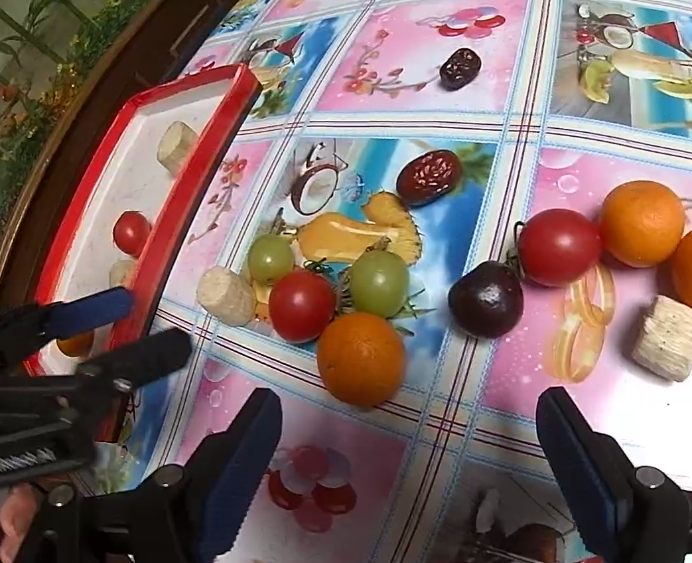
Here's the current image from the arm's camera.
I'm trying to tell which is farther from the camera, point [568, 544] or point [256, 507].
point [256, 507]
What's the z-distance of point [283, 334] from the camera?
approximately 17.4 cm
Work out how far point [133, 332] is from the camera's viewpoint.
approximately 23.8 cm
Does point [364, 390] lie farther from the camera than point [150, 433]?
no
distance from camera to point [554, 249]?
approximately 12.6 cm
Give me the direct distance from point [133, 332] to point [364, 390].
approximately 17.3 cm
